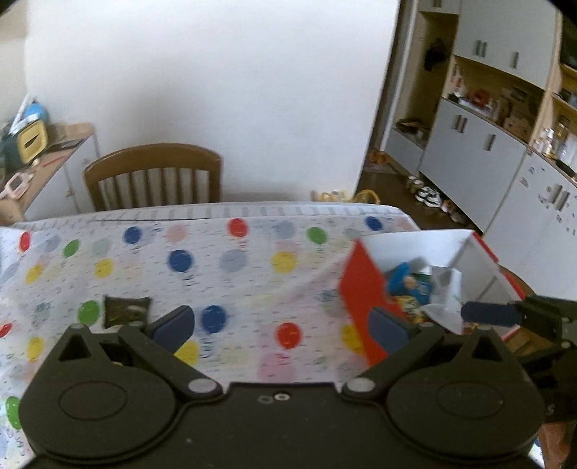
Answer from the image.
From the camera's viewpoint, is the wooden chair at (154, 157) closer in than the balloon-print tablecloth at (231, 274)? Nope.
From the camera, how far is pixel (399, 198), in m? 2.231 metres.
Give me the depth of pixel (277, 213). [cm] 55.6 centimetres.
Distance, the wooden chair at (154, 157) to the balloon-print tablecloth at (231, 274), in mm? 519 millimetres.
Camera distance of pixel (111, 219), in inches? 18.7 inches.
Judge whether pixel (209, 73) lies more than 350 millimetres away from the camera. Yep.
